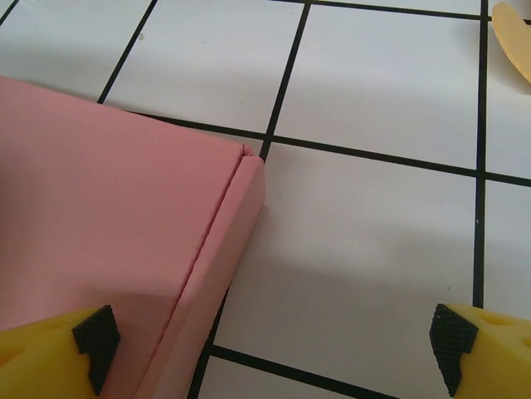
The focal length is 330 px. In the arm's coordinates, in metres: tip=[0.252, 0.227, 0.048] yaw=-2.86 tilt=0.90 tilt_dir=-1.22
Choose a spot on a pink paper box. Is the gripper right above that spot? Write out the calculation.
Pink paper box: at (129, 211)
Spot straight below the gripper: (282, 332)
Gap right in the picture ≈ -0.047 m
Gap up in the picture ≈ 0.035 m
Picture right, in the arm's axes = (cos(yaw), sin(yaw)) = (cos(-2.86), sin(-2.86)) = (-0.961, -0.278)
Picture up, in the arm's axes = (-sin(yaw), cos(yaw)) = (0.278, -0.961)
Move = gap right × picture right + gap up × picture up = -0.047 × (-0.961, -0.278) + 0.035 × (0.278, -0.961) = (0.055, -0.021) m
Target = tip + move = (0.252, 0.227) + (0.055, -0.021) = (0.307, 0.206) m
Distance to move = √(0.055² + (-0.021)²) = 0.059 m
Lined up (within 0.02 m)? 0.059 ≥ 0.02, so no
